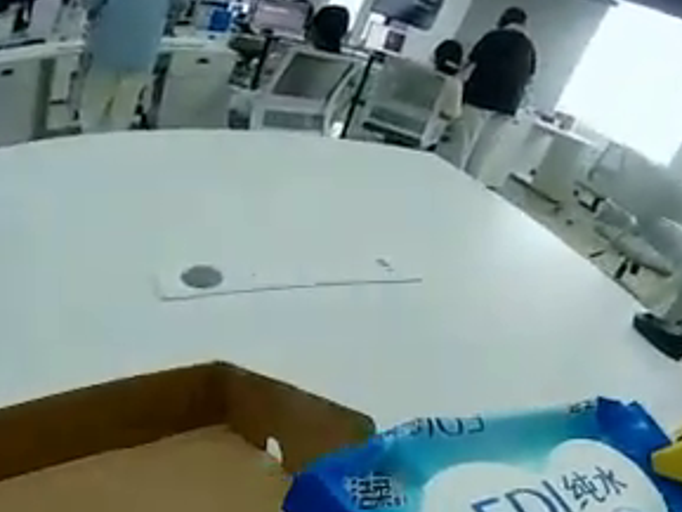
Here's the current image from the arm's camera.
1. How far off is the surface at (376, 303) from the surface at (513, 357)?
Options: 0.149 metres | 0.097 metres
0.149 metres
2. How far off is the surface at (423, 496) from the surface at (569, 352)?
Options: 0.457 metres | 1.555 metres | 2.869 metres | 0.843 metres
0.457 metres
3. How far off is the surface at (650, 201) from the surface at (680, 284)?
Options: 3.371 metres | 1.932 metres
1.932 metres
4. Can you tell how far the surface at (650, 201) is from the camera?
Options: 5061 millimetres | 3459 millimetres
3459 millimetres
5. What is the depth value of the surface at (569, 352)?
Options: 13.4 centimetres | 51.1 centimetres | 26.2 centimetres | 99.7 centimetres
51.1 centimetres
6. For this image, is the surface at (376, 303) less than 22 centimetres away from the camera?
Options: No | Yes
No
